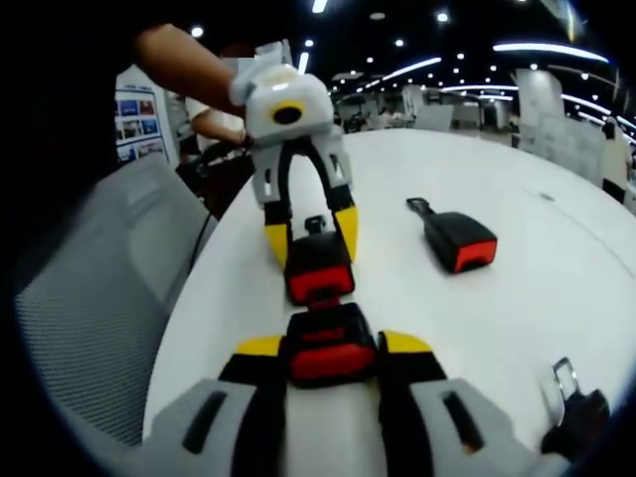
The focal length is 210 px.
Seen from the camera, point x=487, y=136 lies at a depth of 3704 mm.
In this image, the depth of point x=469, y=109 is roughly 3782 mm.
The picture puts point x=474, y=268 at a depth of 150 mm.
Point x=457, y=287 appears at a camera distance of 140 mm.
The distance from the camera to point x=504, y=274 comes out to 133 mm.
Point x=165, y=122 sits 1558 mm from the camera.
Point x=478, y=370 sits 82 mm from the camera.
